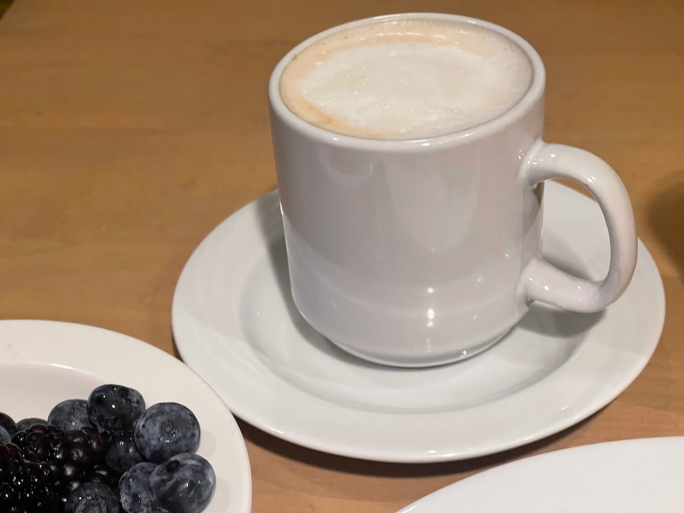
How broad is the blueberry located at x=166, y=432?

1.9 cm.

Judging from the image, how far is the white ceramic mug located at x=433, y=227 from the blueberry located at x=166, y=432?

9.6 cm.

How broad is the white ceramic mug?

10.5 cm.

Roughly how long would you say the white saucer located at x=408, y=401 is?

15.4 cm.

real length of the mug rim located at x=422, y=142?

7.9 cm.

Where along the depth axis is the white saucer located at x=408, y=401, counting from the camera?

33.5 cm.

